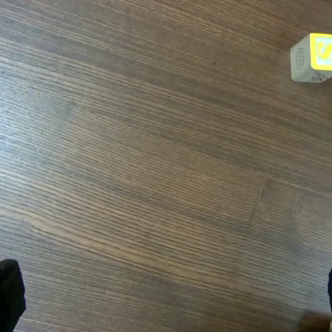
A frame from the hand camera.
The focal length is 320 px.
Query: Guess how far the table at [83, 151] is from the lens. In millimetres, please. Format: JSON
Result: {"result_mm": 247}
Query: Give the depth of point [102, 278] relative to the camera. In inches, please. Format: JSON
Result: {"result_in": 9.5}
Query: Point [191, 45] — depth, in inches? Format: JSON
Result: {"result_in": 10.4}
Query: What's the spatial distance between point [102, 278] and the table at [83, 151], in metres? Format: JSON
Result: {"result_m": 0.095}
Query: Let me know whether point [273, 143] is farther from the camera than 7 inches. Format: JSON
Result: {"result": true}
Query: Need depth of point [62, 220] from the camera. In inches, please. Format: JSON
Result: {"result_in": 9.5}
